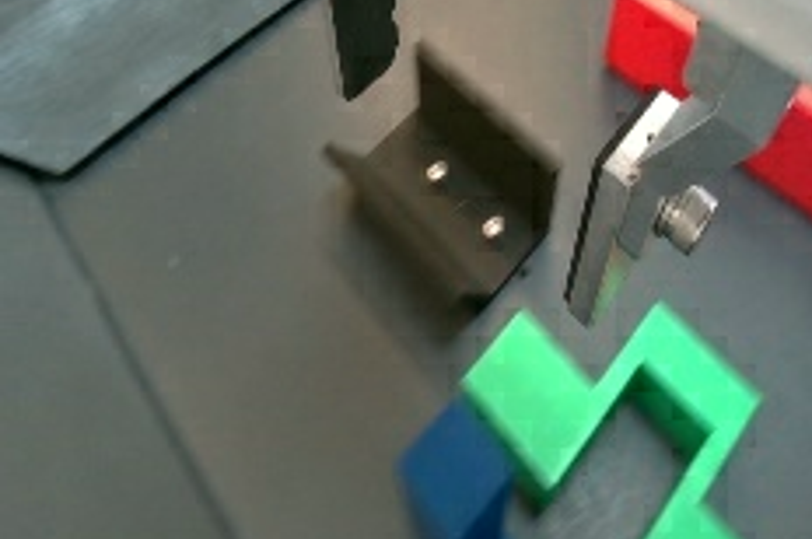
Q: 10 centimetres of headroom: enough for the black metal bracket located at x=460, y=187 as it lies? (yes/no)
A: Yes.
